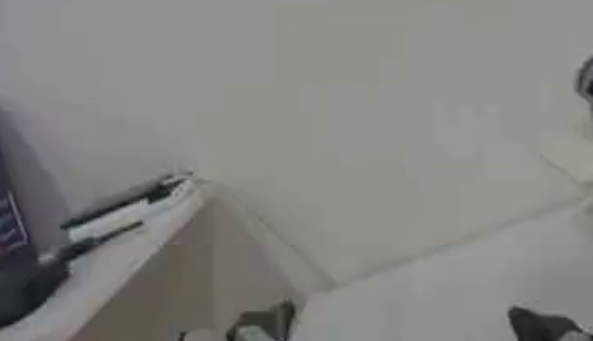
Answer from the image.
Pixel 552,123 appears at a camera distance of 64 cm.
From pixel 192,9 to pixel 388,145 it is 30 cm.
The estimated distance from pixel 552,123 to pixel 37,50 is 68 cm.
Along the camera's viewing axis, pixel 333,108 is 71 cm out.
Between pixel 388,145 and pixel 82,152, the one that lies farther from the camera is pixel 82,152.
